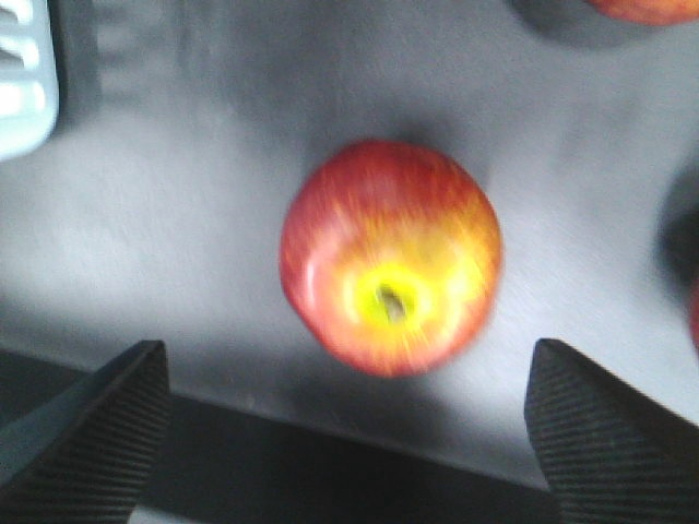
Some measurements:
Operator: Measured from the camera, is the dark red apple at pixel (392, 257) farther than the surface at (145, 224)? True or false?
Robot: false
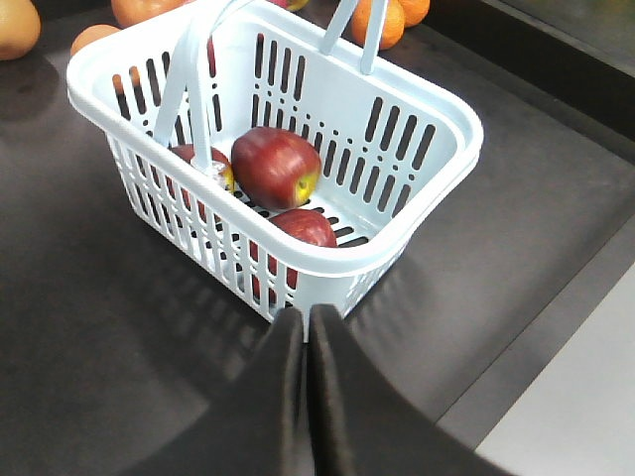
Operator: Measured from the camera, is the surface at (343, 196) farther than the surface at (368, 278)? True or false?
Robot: true
